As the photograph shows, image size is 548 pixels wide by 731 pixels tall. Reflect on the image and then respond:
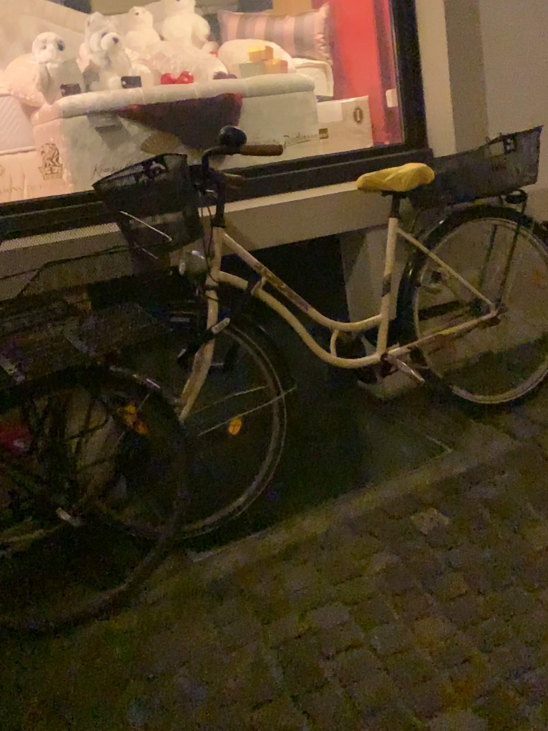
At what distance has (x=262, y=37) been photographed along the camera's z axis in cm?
314

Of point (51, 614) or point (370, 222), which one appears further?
point (370, 222)

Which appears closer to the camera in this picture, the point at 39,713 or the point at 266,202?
the point at 39,713

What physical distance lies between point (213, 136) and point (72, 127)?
0.49m

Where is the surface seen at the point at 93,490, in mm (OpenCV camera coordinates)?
(-456, 315, 2272)

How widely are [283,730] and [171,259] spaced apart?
1.23 m

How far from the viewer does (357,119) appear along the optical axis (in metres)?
3.33

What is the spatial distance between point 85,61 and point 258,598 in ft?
5.94

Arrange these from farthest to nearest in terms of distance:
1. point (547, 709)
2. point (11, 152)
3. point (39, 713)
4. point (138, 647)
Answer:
point (11, 152) > point (138, 647) > point (39, 713) > point (547, 709)

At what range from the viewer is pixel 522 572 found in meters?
2.18

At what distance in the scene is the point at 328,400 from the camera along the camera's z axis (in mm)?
3334

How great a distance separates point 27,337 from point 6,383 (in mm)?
112

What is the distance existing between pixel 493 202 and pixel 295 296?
763 mm

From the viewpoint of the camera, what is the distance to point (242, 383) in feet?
10.0

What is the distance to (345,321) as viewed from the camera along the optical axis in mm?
3177

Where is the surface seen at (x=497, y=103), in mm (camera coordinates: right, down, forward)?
(862, -1010, 3266)

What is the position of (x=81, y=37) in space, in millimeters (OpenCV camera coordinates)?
(-635, -1081, 2842)

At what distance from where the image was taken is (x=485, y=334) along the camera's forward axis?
3.04 m

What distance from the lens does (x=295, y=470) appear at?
2939 millimetres

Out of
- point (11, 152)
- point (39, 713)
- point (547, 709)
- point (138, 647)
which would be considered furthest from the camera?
point (11, 152)

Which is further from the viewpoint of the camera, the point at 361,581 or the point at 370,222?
the point at 370,222

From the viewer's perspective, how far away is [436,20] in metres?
3.11

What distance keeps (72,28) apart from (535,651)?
230 centimetres
